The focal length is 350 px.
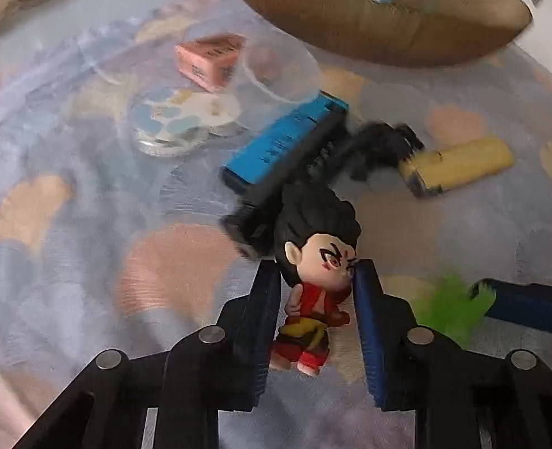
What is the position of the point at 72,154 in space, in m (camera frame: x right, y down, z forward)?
(-0.117, -0.035, 0.168)

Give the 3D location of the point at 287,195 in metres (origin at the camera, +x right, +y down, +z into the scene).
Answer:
(0.005, -0.011, 0.136)

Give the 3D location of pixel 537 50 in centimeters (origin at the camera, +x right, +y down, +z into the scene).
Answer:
(50.3, -32.5, 46.1)

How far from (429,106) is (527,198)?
0.09 meters

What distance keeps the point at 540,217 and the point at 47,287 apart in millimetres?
265

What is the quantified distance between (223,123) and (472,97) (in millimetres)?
189

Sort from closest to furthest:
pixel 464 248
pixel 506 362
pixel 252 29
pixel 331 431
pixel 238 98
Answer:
pixel 506 362 < pixel 331 431 < pixel 464 248 < pixel 238 98 < pixel 252 29

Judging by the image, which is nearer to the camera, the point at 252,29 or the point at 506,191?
the point at 506,191

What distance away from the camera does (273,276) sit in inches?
4.42

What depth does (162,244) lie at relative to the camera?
14.7cm

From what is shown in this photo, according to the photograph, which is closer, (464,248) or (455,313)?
(455,313)

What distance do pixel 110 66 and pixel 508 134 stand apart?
29.2 cm

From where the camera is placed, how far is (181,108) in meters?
0.17

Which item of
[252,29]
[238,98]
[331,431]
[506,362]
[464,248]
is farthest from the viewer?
[252,29]

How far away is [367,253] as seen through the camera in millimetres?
150

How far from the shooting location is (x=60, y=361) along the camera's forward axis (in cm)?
11.5

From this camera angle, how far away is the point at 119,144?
0.17 m

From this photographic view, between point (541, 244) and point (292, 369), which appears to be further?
point (541, 244)

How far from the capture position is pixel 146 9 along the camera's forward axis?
10.21 inches

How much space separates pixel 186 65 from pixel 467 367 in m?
0.20

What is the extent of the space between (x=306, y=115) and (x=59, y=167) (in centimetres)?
14.1

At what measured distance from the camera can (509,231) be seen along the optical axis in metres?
0.16

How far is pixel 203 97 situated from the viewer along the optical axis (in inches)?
6.83
